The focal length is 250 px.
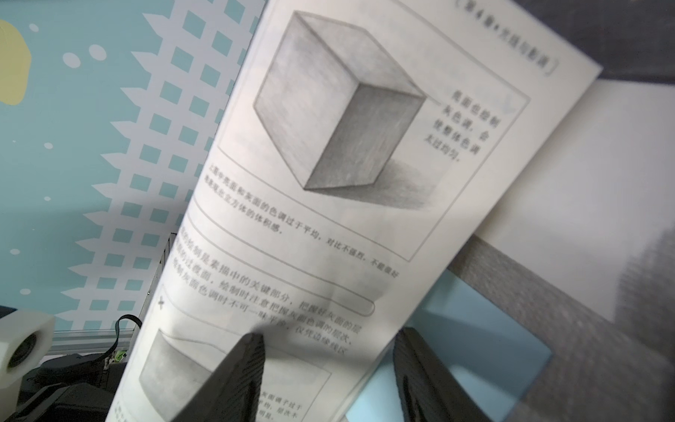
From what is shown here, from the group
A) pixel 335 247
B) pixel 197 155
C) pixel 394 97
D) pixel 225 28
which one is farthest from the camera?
pixel 197 155

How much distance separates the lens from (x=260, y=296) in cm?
9.5

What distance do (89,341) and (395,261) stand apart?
2.641 ft

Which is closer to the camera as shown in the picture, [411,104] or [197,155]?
[411,104]

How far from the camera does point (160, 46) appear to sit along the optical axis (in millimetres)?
424

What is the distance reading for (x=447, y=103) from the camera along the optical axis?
7.3cm

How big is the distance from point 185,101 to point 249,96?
1.670 feet

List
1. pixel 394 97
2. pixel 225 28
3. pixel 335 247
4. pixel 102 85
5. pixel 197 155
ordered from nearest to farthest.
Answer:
pixel 394 97 → pixel 335 247 → pixel 102 85 → pixel 225 28 → pixel 197 155

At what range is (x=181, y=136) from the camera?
0.50 metres

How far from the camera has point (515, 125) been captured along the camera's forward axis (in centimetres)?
7.6

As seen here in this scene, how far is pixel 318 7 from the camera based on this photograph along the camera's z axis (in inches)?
2.65

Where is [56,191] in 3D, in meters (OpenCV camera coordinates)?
(-0.508, -0.032, 0.434)

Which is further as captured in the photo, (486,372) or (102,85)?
(102,85)

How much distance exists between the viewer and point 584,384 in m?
0.07

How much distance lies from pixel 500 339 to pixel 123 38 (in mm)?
593

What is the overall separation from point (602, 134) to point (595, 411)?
69mm

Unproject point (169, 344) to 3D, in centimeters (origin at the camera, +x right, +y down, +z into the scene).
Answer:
(-6.8, 5.0, 9.9)

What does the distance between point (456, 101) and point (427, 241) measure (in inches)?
1.73

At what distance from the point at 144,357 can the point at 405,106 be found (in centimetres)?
13.1

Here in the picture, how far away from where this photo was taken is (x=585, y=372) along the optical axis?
0.07m

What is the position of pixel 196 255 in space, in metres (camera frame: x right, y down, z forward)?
(-0.052, 0.015, 0.090)

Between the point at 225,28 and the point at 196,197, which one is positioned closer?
the point at 196,197

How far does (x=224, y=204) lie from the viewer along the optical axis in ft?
0.28
